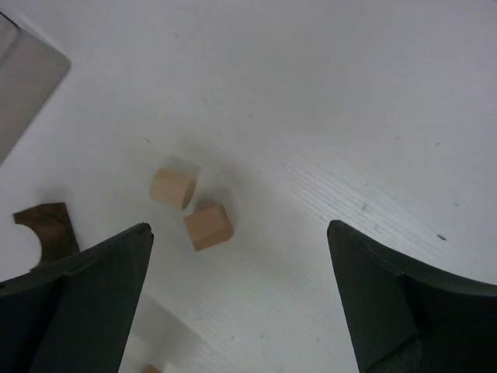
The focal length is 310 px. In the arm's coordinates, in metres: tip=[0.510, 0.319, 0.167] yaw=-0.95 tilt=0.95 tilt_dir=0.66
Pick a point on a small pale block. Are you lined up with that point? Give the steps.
Small pale block: at (210, 227)
Where the gripper would land, going straight down: (252, 221)
Gap right in the picture ≈ -0.034 m
Gap up in the picture ≈ -0.004 m
Picture right, in the arm's axes = (cos(yaw), sin(yaw)) = (cos(-0.95), sin(-0.95)) = (0.582, -0.813)
Picture up, in the arm's axes = (-sin(yaw), cos(yaw)) = (0.813, 0.582)
Move = gap right × picture right + gap up × picture up = -0.034 × (0.582, -0.813) + (-0.004) × (0.813, 0.582) = (-0.023, 0.025) m
New position = tip + move = (0.510, 0.319) + (-0.023, 0.025) = (0.487, 0.344) m
Distance to move = √((-0.023)² + 0.025²) = 0.034 m
Lined up (within 0.02 m)? 0.034 ≥ 0.02, so no
